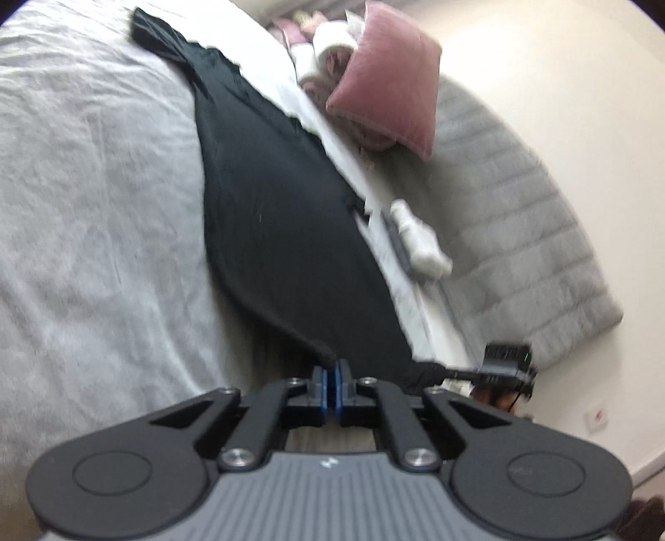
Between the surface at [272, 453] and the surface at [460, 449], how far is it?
Straight line: 0.045 metres.
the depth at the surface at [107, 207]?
Somewhere near 0.138 metres.
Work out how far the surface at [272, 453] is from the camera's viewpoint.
0.063 metres.
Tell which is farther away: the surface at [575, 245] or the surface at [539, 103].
That's the surface at [539, 103].
